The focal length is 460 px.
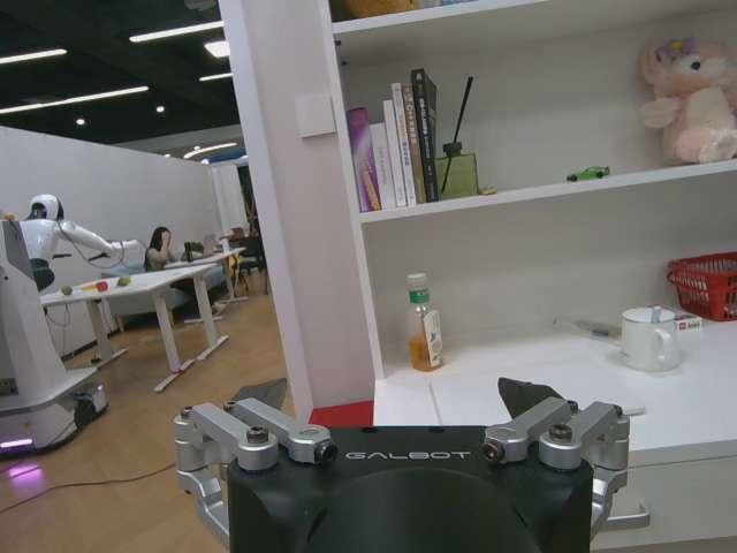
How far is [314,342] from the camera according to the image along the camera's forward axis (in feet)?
3.926

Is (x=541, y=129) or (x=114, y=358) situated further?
(x=114, y=358)

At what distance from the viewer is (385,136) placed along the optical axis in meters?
0.907

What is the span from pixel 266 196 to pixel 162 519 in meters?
1.467

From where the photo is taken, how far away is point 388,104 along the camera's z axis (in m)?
0.889

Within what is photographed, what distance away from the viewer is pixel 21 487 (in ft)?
7.210

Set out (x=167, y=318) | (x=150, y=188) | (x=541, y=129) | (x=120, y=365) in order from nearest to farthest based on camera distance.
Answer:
(x=541, y=129)
(x=167, y=318)
(x=120, y=365)
(x=150, y=188)

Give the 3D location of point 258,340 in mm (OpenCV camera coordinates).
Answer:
(-1000, 519, 4051)

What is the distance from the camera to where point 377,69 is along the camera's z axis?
3.429 ft

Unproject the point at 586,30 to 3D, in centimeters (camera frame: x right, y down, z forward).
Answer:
(48.2, -56.2, 100.0)

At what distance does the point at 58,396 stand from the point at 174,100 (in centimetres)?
462.8

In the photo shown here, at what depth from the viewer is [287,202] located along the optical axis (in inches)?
44.38

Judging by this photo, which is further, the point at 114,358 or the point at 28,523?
the point at 114,358

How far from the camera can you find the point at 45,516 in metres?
1.937

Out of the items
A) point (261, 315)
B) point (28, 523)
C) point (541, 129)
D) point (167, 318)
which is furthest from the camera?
point (261, 315)

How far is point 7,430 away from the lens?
8.133ft

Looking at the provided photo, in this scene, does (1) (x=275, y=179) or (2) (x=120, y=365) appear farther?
(2) (x=120, y=365)

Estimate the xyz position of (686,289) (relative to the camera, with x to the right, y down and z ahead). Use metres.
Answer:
(0.726, 0.017, 1.030)

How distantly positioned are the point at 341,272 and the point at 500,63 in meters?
0.620

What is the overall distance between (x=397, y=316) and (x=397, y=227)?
227 mm

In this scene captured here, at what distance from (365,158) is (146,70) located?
19.700ft

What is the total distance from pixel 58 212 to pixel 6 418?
4.160 ft

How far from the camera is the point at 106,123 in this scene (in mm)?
6030
